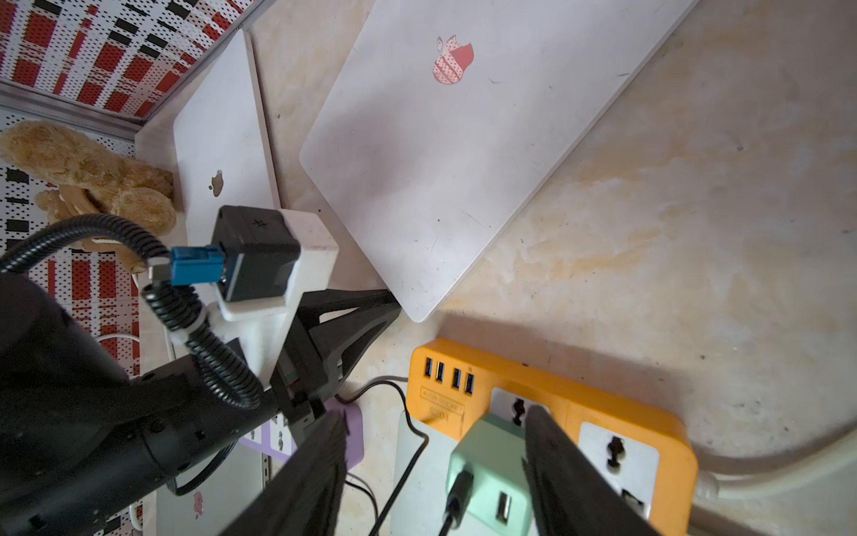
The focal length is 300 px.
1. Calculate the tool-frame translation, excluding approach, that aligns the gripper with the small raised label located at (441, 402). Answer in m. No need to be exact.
0.01 m right / 0.08 m down
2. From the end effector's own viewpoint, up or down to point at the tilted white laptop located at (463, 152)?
Up
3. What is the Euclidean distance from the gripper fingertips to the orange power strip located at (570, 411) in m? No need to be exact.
0.10 m
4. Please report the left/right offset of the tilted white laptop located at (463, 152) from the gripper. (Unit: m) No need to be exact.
0.02 m right
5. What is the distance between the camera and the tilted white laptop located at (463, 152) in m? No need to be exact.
0.21 m
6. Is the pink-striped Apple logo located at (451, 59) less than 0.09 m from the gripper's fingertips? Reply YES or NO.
NO
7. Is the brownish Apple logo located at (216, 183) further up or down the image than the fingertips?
Up
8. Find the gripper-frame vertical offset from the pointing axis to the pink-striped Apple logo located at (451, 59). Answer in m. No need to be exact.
0.11 m up
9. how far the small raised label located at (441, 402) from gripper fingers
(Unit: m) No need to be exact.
0.11 m
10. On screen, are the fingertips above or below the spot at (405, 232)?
Below
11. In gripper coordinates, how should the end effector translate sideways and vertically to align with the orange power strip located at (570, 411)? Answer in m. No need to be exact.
0.07 m right / 0.05 m down
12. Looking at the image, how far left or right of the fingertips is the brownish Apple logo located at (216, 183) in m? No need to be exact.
0.29 m left
